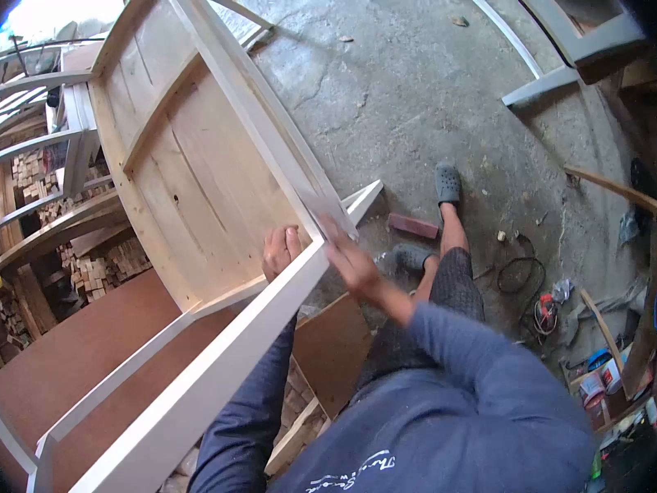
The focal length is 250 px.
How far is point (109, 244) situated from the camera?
4.926ft

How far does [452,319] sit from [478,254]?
996 mm

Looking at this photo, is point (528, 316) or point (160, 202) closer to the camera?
point (160, 202)

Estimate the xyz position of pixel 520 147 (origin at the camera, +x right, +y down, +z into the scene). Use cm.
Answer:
(94.9, -48.8, 90.0)

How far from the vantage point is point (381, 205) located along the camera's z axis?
1.245m

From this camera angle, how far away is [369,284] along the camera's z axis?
388 millimetres

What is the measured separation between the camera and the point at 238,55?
1.369 ft

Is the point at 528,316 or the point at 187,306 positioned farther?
the point at 528,316

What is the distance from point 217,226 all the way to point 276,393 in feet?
1.382

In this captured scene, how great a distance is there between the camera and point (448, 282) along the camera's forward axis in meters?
0.618

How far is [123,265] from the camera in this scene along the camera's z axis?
159.8cm

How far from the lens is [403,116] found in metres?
1.033

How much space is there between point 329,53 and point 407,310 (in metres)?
1.257

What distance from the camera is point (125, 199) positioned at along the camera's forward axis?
605 mm

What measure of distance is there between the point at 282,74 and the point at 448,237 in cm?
115.9

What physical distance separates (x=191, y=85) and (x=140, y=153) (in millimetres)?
297

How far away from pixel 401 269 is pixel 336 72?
1.075 m

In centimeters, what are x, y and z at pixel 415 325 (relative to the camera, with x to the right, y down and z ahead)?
(14.5, 12.9, 38.6)

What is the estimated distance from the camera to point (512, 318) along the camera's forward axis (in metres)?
1.199

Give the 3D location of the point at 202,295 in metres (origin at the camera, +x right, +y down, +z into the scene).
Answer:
(-0.384, 0.149, 0.689)
